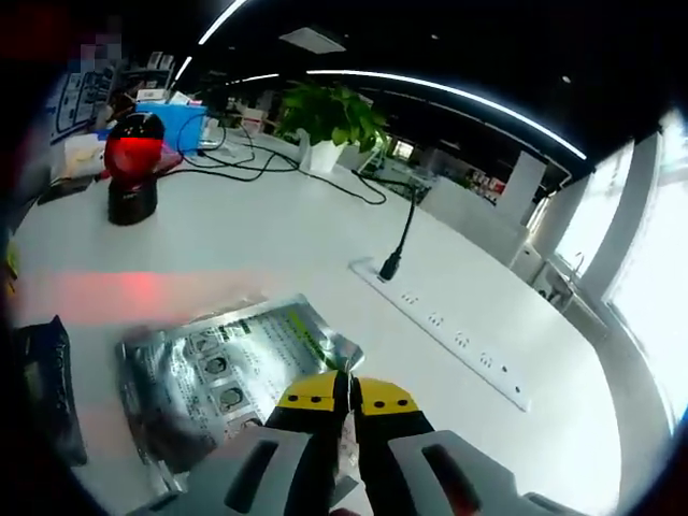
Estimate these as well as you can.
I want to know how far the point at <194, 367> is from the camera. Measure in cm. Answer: 9.8 cm
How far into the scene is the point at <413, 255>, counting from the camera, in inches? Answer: 15.6 in
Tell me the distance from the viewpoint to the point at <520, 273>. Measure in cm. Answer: 216.7 cm
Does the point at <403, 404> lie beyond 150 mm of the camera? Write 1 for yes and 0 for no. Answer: 0
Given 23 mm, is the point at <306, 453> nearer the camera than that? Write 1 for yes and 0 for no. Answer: 0
